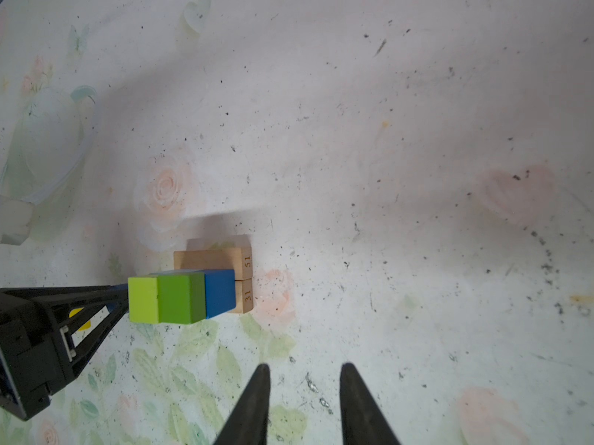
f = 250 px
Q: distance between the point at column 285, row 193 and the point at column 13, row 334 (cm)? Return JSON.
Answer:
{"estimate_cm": 20.0}
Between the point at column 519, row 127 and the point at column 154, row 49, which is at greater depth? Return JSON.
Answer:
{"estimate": "point at column 154, row 49"}
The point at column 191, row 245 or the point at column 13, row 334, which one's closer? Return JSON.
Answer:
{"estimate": "point at column 13, row 334"}
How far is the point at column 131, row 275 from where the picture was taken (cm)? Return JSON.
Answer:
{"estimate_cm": 27.4}
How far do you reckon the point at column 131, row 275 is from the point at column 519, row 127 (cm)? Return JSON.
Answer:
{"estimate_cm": 35.0}
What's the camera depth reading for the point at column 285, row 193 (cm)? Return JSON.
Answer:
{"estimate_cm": 20.2}
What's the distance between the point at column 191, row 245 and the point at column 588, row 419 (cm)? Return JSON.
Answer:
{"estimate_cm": 29.2}
